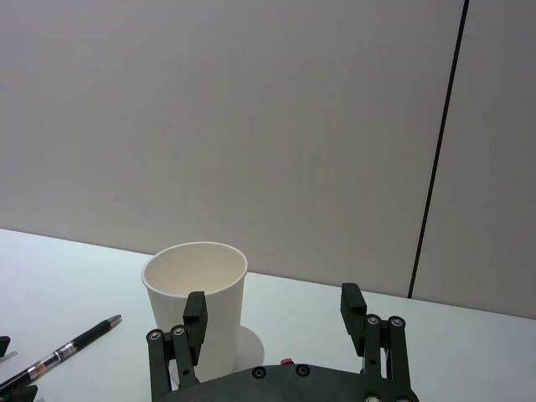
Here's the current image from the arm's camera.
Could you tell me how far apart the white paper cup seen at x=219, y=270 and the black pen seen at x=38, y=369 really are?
7.5 inches

